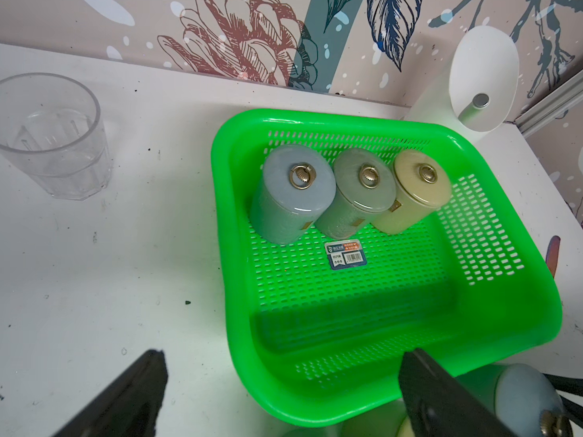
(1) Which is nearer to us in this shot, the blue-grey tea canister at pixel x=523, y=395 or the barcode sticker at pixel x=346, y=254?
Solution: Closer: the blue-grey tea canister
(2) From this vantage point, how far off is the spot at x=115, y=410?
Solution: Approximately 68 mm.
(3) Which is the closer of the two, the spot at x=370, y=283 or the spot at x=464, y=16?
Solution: The spot at x=370, y=283 is closer.
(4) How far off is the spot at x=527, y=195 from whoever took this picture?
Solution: It's about 566 mm away.
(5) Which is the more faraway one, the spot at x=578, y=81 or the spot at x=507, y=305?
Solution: The spot at x=578, y=81, I'd say.
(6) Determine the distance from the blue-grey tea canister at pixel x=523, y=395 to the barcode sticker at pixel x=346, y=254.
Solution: That's roughly 198 mm.
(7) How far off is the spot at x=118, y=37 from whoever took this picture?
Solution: 362 mm, roughly.
